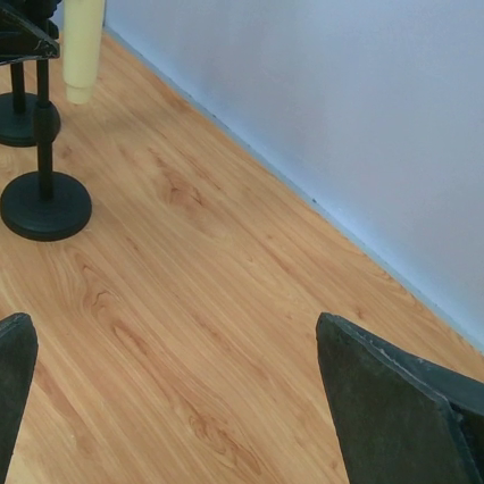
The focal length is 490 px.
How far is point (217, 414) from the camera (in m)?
0.481
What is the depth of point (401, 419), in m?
0.096
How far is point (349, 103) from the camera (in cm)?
61.7
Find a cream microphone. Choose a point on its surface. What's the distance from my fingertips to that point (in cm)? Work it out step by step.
Where the fingertips would meet: at (161, 329), depth ≈ 14.9 cm
Cream microphone: at (74, 25), depth ≈ 39.7 cm
Forward = object depth - fingertip depth = 39.7 - 14.9 = 24.8 cm
Right of the fingertips ≈ -8.2 cm
Down from the fingertips ≈ -21.8 cm
Total distance = sqrt(forward^2 + right^2 + down^2) = sqrt(24.8^2 + (-8.2)^2 + (-21.8)^2) = 34.0 cm
